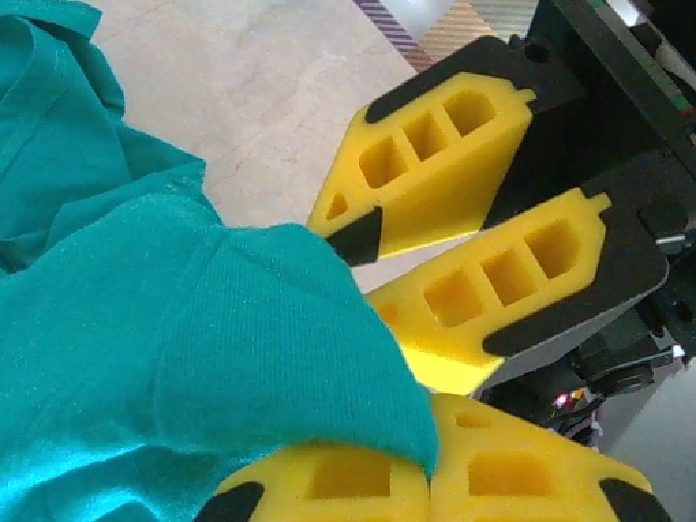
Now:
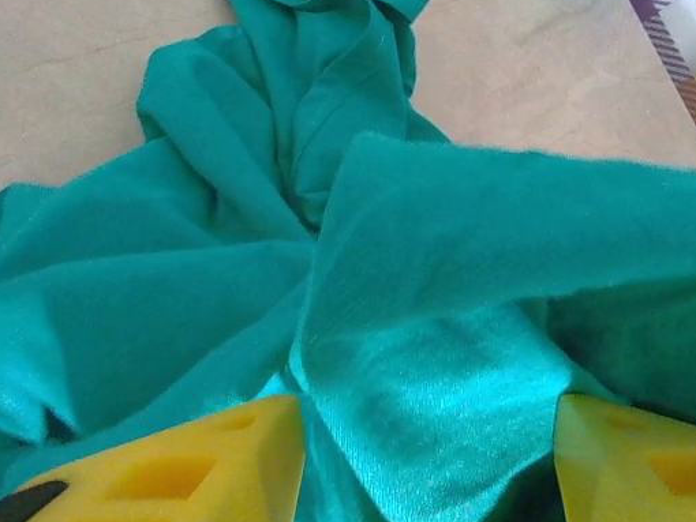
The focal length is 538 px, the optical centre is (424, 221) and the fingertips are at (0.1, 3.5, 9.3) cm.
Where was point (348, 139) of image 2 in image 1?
[53, 171]
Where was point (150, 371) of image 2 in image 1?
out of view
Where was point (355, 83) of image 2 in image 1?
[43, 111]
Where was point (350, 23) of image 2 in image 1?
[15, 49]
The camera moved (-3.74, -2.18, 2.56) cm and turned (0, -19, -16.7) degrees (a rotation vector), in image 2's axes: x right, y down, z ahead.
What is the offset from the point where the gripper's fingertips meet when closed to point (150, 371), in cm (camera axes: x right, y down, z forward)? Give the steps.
Same point in image 1: out of view, so can't triangulate
Estimated depth ≈ 18.9 cm
Right of the camera = (x - centre x) * depth / focal length = (150 - 424) * 18.9 / 538 = -9.6 cm
Down from the camera = (y - centre y) * depth / focal length = (371 - 221) * 18.9 / 538 = 5.3 cm
From the fingertips = (right, down, depth) - fingertips = (-9.6, 5.3, 18.9) - (0.1, 3.5, 9.3) = (-9.7, 1.8, 9.6) cm
Between the fingers? no
